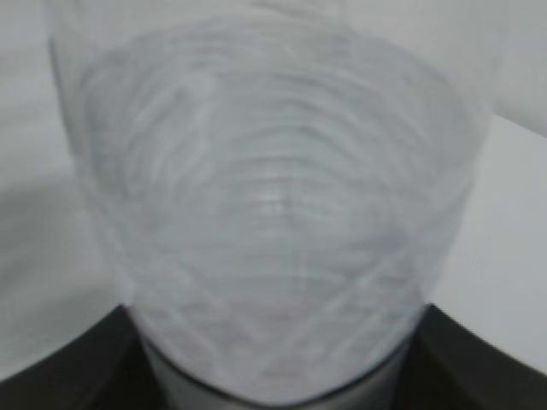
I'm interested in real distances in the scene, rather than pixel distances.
Query: What distance is there between the point at (70,245) and the point at (17,304)?
Result: Close to 0.05 metres.
Query: Range to the point at (23,208)?
Result: Roughly 0.31 metres from the viewpoint.
Query: How far back from the lens is the point at (17,304)?
Result: Close to 0.25 metres.
